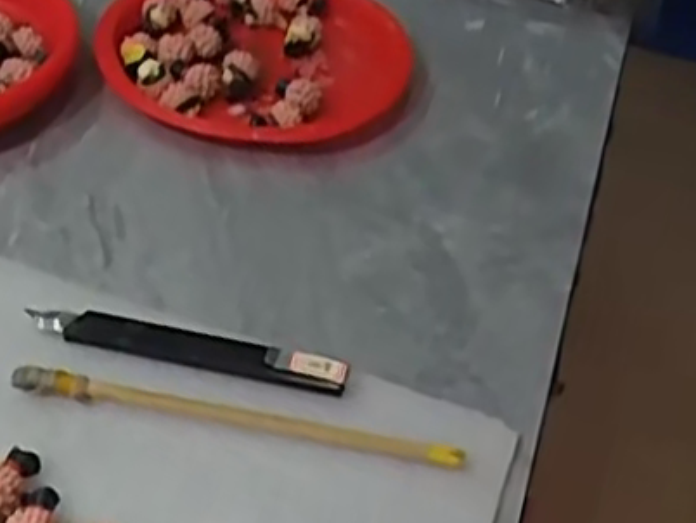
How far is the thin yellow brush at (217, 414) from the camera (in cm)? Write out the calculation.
Edge pixels: (11, 374), (467, 457)
Real span parallel to the image plane ≈ 18.6 cm
Span in pixels = √((467 - 11)² + (457 - 374)²) = 463 px
Focal length ≈ 1050 px
Depth = focal length · real span / span in pixels = 1050 · 18.6 / 463 = 42.2 cm
